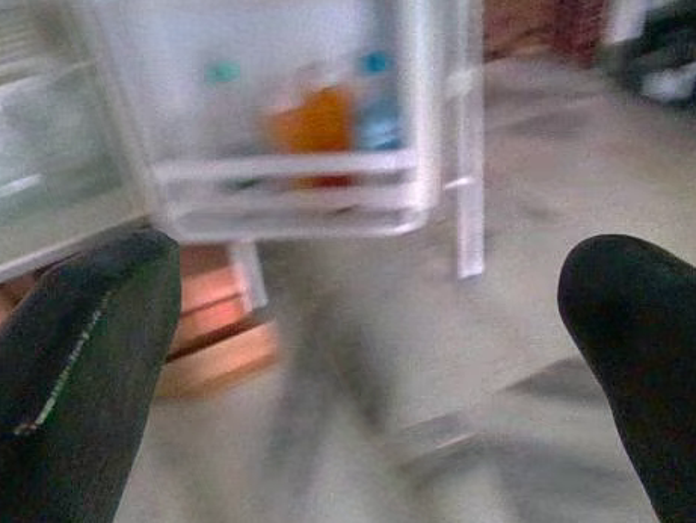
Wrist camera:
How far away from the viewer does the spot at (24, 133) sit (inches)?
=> 34.0 in
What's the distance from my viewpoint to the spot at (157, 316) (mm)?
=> 91 mm
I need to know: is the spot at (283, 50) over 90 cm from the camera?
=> no
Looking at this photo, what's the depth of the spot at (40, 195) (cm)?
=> 92.6 cm
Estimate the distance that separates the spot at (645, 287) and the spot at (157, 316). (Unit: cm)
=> 6.8 cm
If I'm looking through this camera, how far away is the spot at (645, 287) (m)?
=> 0.082 m
